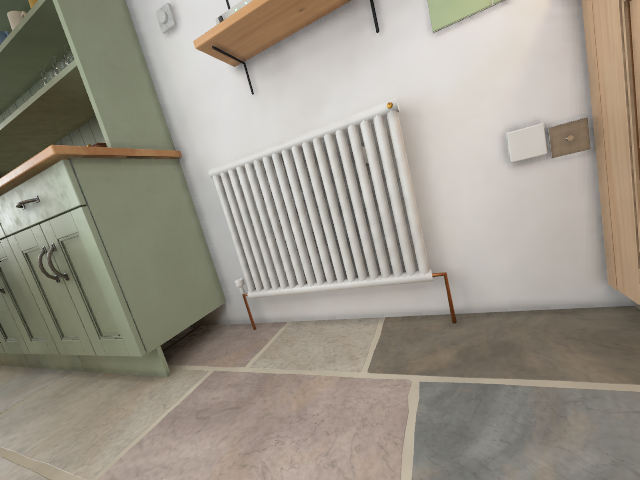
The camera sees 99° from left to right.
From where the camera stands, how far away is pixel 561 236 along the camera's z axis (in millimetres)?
822

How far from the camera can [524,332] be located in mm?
807

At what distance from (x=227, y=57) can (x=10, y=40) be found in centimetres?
108.2

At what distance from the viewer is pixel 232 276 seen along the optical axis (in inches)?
53.84

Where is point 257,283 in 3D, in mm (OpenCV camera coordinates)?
(-277, 193, 1220)

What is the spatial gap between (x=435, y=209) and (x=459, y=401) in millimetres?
567

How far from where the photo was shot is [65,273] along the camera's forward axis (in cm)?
106.8

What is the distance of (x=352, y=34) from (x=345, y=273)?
2.753 ft

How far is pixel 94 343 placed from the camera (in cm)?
112.7

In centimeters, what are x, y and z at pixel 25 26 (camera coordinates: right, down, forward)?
(-125.3, -90.8, 117.1)

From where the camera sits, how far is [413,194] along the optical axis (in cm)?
88.9

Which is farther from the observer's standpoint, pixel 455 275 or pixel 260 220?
pixel 260 220

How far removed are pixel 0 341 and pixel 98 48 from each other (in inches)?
65.38

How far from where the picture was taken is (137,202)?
3.595ft

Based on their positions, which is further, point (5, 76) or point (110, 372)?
point (5, 76)

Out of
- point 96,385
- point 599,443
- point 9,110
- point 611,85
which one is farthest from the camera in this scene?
point 9,110

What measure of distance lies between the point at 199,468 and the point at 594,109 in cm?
132.2

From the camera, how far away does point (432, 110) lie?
34.12 inches

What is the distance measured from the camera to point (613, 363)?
24.76 inches

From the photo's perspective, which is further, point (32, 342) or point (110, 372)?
point (32, 342)

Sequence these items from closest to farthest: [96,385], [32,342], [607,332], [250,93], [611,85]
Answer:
[611,85], [607,332], [250,93], [96,385], [32,342]

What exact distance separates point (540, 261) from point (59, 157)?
157.3 centimetres

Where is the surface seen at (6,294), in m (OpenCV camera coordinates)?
(-1.524, 0.265, 1.338)
